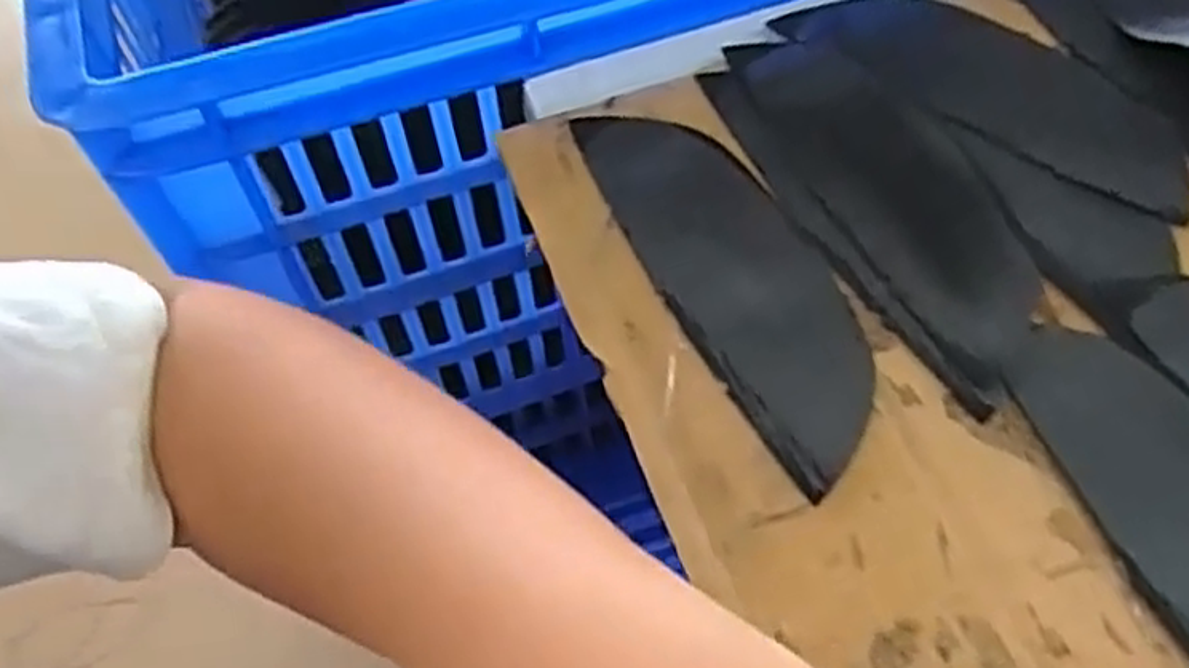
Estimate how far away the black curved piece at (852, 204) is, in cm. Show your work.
Endpoints: (707, 75), (990, 412)
Real size ≈ 13.6 cm
Size in the image = √((990 - 707)² + (412 - 75)²) = 440 px
Focal length ≈ 1070 px
Depth = focal length × real size / size in the image = 1070 × 13.6 / 440 = 33.1 cm
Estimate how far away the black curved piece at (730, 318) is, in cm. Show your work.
Endpoints: (576, 120), (834, 482)
Real size ≈ 13.3 cm
Size in the image = √((834 - 576)² + (482 - 120)²) = 445 px
Depth = focal length × real size / size in the image = 1070 × 13.3 / 445 = 32.0 cm
